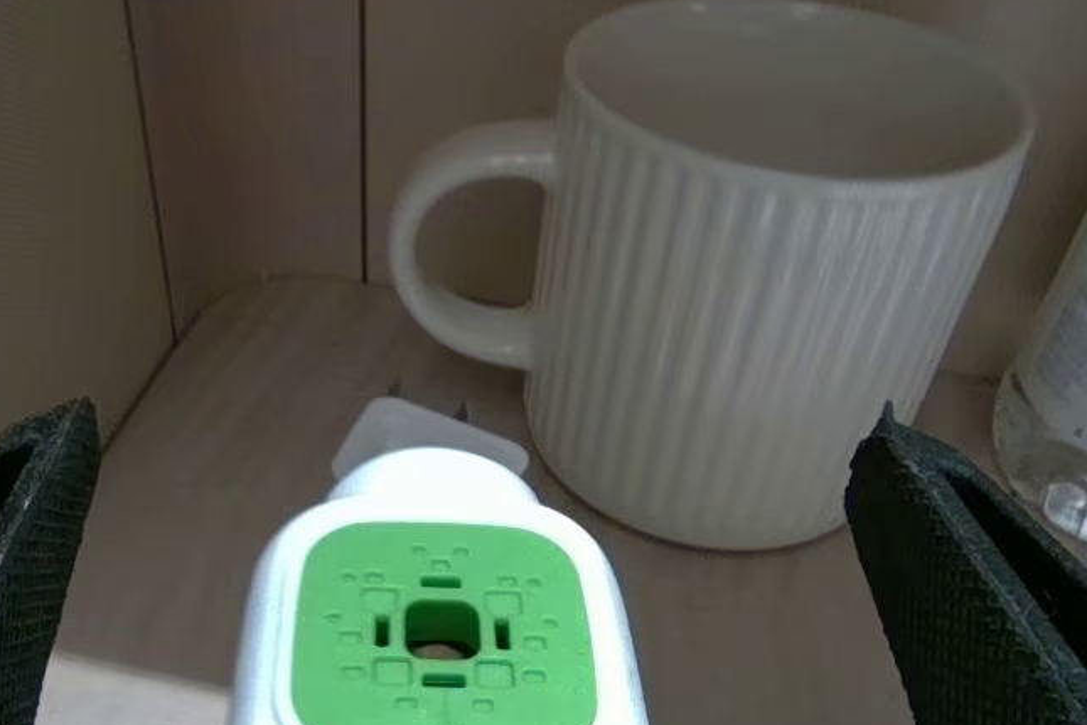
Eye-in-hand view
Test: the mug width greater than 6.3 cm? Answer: Yes
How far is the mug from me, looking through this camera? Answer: Approx. 20.5 cm
